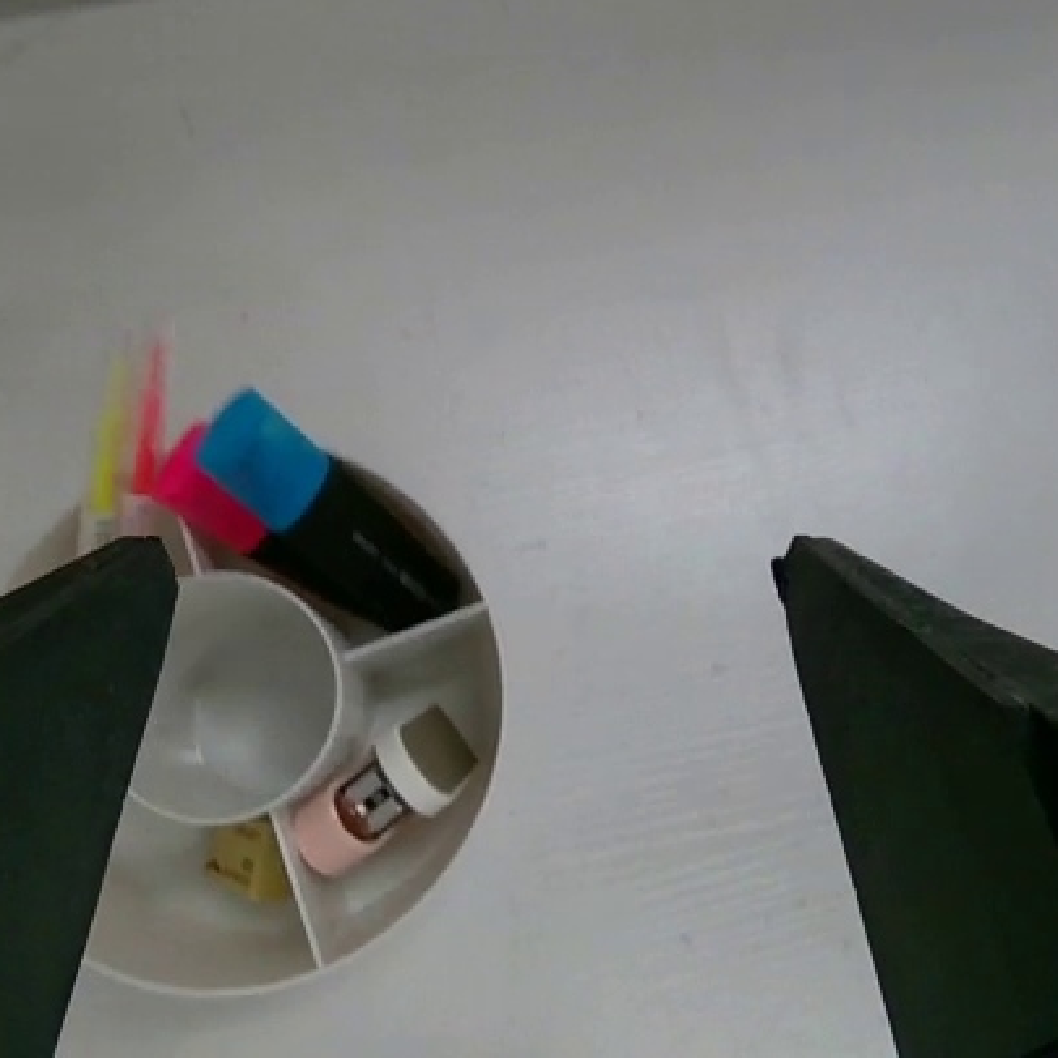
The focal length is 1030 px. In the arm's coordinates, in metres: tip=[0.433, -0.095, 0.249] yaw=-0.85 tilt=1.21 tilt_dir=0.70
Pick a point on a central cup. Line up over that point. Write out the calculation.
Central cup: pixel (257, 717)
Where the gripper would land: (471, 668)
Error right in the picture ≈ -0.058 m
Error up in the picture ≈ -0.013 m
Picture right, in the arm's axes = (cos(yaw), sin(yaw)) = (cos(-0.85), sin(-0.85)) = (0.660, -0.751)
Picture up, in the arm's axes = (-sin(yaw), cos(yaw)) = (0.751, 0.660)
Move = error right × picture right + error up × picture up = -0.058 × (0.660, -0.751) + (-0.013) × (0.751, 0.660) = (-0.048, 0.035) m
Target = tip + move = (0.433, -0.095) + (-0.048, 0.035) = (0.385, -0.060) m
Distance to move = √((-0.048)² + 0.035²) = 0.059 m
Lined up before moving (within 0.02 m)? 0.059 ≥ 0.02, so no
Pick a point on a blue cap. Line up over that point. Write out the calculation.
Blue cap: pixel (257, 455)
Where the gripper would land: (471, 668)
Error right in the picture ≈ -0.057 m
Error up in the picture ≈ 0.053 m
Picture right, in the arm's axes = (cos(yaw), sin(yaw)) = (cos(-0.85), sin(-0.85)) = (0.660, -0.751)
Picture up, in the arm's axes = (-sin(yaw), cos(yaw)) = (0.751, 0.660)
Move = error right × picture right + error up × picture up = -0.057 × (0.660, -0.751) + 0.053 × (0.751, 0.660) = (0.002, 0.078) m
Target = tip + move = (0.433, -0.095) + (0.002, 0.078) = (0.435, -0.017) m
Distance to move = √(0.002² + 0.078²) = 0.078 m
Lined up before moving (within 0.02 m)? 0.078 ≥ 0.02, so no
